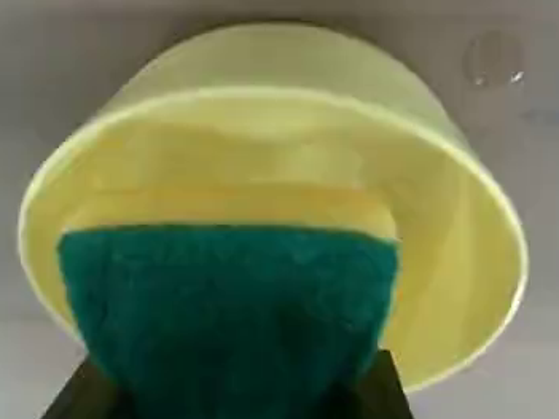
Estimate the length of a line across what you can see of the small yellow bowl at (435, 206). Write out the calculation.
Physical size ≈ 9.7 cm
Edge pixels: (48, 158), (522, 235)
Apparent size = sqrt((522 - 48)^2 + (235 - 158)^2) = 480 px
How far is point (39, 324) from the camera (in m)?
0.248
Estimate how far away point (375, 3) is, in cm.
14.5
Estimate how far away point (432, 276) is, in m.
0.168
